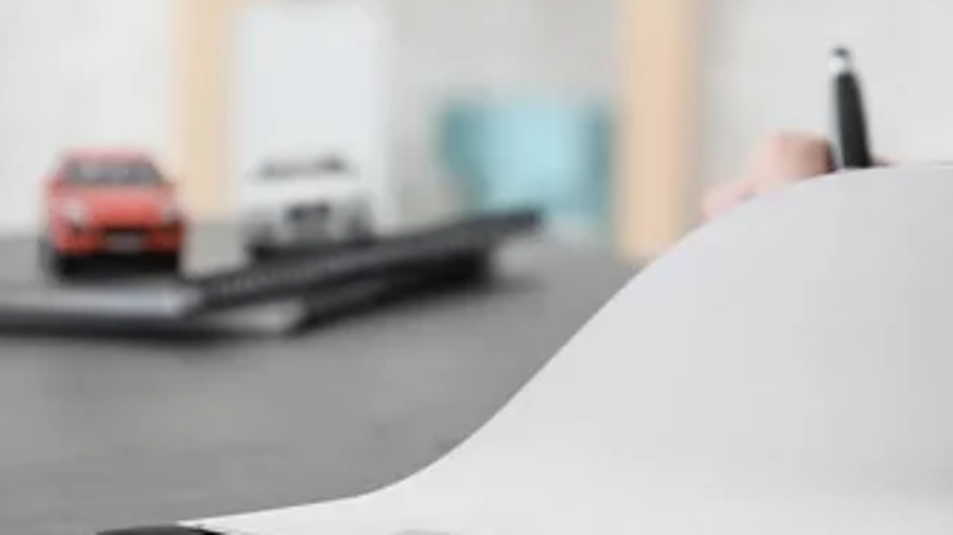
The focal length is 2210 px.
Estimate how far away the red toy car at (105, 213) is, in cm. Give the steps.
Opposite edges: (42, 219), (185, 219)
Real size ≈ 7.9 cm
Size in pixels = 185 - 42 = 143 px
Depth = focal length · real size / size in pixels = 2210 · 7.9 / 143 = 122.1 cm
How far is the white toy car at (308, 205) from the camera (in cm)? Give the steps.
Opposite edges: (240, 205), (374, 205)
Real size ≈ 8.5 cm
Size in pixels = 374 - 240 = 134 px
Depth = focal length · real size / size in pixels = 2210 · 8.5 / 134 = 140.2 cm
